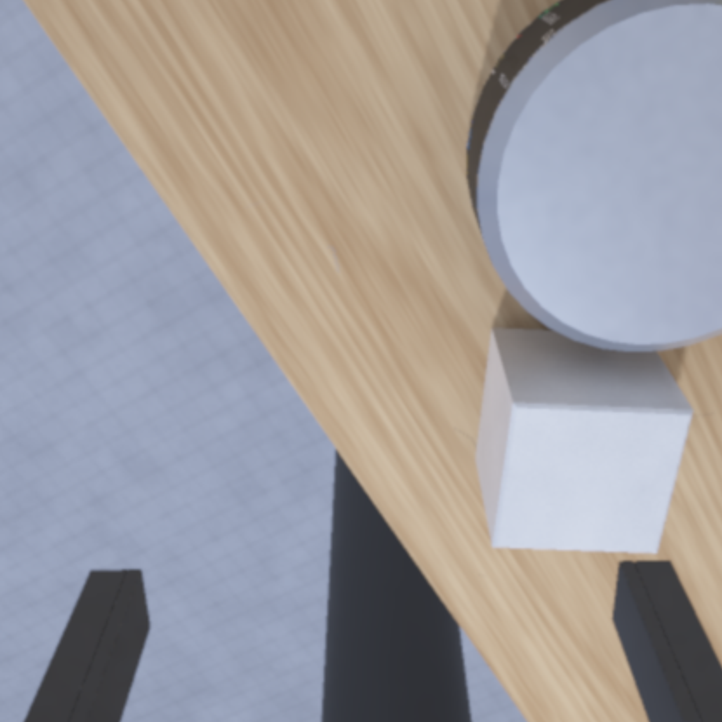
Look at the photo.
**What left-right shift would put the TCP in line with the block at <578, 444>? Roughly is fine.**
It's 5 centimetres to the right.

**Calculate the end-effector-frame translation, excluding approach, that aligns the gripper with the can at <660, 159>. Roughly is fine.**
Needs 6 centimetres to the right and 4 centimetres up to point at the can at <660, 159>.

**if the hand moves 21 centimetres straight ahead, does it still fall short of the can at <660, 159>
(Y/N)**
N

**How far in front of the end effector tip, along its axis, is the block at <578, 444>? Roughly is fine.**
That'd be 9 centimetres.

